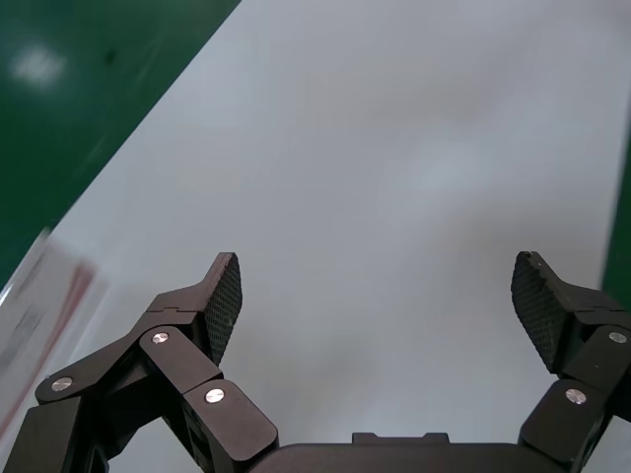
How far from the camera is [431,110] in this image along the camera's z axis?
0.579 meters

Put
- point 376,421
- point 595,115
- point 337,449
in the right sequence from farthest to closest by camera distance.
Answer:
point 595,115 > point 376,421 > point 337,449

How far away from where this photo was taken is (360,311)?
0.470m

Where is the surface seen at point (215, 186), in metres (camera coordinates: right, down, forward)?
(-0.112, -0.056, 0.492)

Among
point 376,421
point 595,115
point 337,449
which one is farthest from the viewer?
point 595,115

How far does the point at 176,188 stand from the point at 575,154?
539 mm

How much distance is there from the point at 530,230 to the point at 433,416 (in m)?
0.269

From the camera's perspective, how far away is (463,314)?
48.6 cm

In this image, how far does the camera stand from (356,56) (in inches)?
23.28

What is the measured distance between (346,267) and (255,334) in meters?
0.123

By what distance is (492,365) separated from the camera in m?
0.469

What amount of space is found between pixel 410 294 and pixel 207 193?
0.256 metres

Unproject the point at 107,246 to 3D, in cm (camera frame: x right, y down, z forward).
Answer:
(-21.1, 1.1, 44.9)

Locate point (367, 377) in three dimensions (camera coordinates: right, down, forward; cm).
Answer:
(5.5, 14.9, 44.7)

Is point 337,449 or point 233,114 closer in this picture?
point 337,449

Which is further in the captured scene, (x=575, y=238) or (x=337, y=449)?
(x=575, y=238)

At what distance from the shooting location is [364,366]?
45.0cm

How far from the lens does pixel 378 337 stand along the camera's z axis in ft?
1.518

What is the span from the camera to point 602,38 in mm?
694

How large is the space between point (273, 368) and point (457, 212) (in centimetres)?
29.2

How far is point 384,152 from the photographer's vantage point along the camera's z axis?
1.781 feet

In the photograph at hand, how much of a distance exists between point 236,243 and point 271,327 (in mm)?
99

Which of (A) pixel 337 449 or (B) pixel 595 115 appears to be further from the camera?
(B) pixel 595 115
